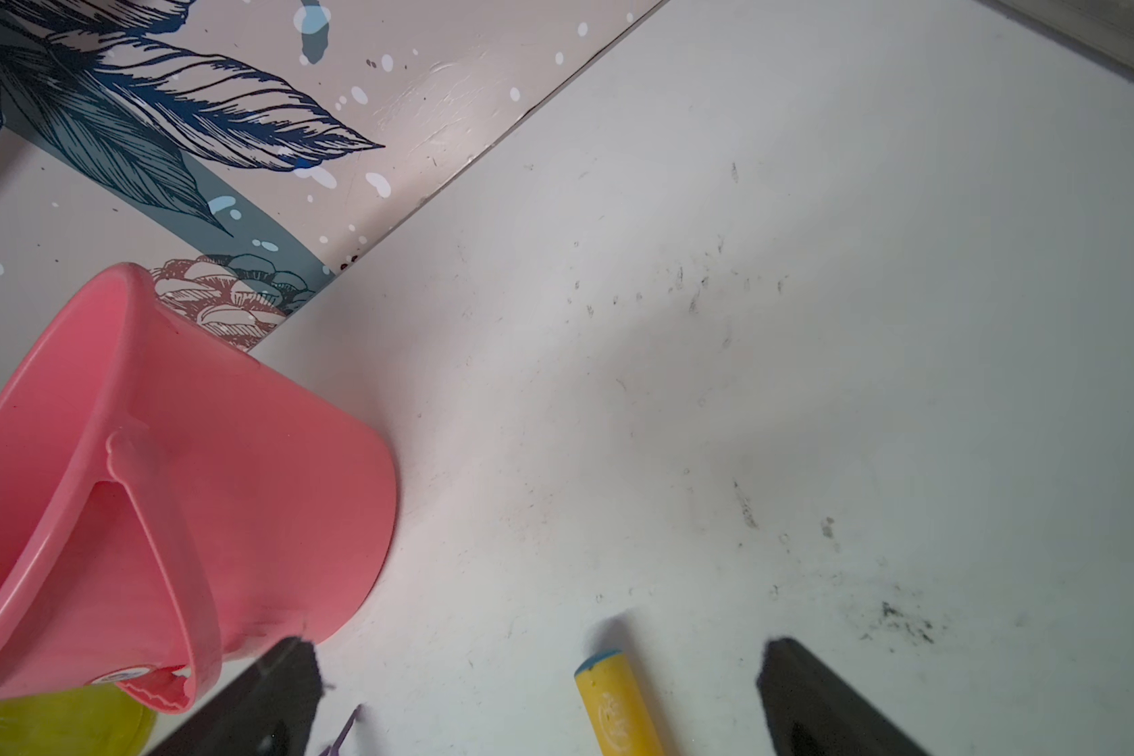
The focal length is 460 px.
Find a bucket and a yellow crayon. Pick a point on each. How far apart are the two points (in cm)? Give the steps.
Bucket: pixel (161, 525), depth ≈ 17.5 cm
Yellow crayon: pixel (606, 682), depth ≈ 19.9 cm
Gap across the image ≈ 18.9 cm
Depth gap = 19.9 − 17.5 = 2.4 cm
Total distance = √(gap across the image² + depth gap²) = √(18.9² + 2.4²) = 19.1 cm
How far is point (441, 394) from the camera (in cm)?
34.9
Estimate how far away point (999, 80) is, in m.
0.226
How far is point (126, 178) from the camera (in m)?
0.432
